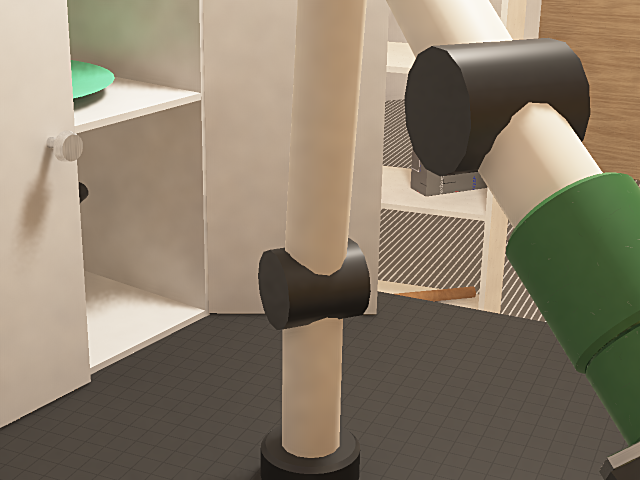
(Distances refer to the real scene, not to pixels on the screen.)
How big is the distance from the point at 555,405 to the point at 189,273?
1.404 ft

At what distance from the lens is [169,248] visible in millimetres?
1216

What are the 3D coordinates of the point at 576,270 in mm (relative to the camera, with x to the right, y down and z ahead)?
(111, 13, 466)

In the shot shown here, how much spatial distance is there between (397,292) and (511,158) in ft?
6.205

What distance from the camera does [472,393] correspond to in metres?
1.057

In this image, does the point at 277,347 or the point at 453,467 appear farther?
the point at 277,347

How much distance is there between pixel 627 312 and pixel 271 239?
75.7 centimetres

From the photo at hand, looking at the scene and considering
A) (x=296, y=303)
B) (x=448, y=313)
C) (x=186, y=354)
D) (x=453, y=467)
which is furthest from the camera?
(x=448, y=313)

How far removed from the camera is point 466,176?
2186 mm

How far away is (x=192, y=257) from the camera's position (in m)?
1.198

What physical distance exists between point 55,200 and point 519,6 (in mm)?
1318

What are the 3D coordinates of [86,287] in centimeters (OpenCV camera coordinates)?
(-27.4, 5.6, 126.5)

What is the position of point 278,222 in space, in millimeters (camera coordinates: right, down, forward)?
(-45, -19, 1178)

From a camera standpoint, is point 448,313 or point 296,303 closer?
point 296,303

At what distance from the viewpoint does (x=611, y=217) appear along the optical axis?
469 millimetres

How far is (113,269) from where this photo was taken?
4.205ft

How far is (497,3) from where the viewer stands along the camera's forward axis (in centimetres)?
544.3

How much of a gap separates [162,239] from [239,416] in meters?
0.288

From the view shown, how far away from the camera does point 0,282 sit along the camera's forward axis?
0.937 meters

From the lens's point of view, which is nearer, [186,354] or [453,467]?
[453,467]

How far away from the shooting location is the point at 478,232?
141.00 inches

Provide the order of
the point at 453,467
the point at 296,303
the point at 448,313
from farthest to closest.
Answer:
the point at 448,313
the point at 453,467
the point at 296,303

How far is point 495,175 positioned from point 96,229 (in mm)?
843
